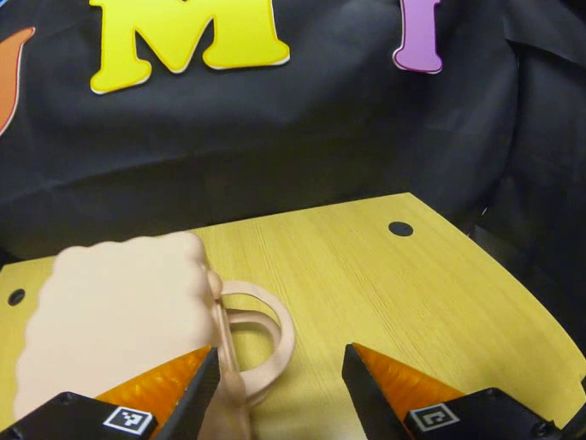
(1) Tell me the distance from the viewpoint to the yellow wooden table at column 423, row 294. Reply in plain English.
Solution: Looking through the camera, the yellow wooden table at column 423, row 294 is about 37.4 cm away.
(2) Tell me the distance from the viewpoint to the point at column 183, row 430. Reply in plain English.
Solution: Looking through the camera, the point at column 183, row 430 is about 6.3 cm away.
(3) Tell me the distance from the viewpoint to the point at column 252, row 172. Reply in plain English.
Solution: Looking through the camera, the point at column 252, row 172 is about 50.3 cm away.
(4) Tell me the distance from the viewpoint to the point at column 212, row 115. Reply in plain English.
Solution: Looking through the camera, the point at column 212, row 115 is about 41.4 cm away.
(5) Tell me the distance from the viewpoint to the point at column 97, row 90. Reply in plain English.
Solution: Looking through the camera, the point at column 97, row 90 is about 31.4 cm away.
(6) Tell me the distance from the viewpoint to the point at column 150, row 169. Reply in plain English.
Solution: Looking through the camera, the point at column 150, row 169 is about 42.8 cm away.
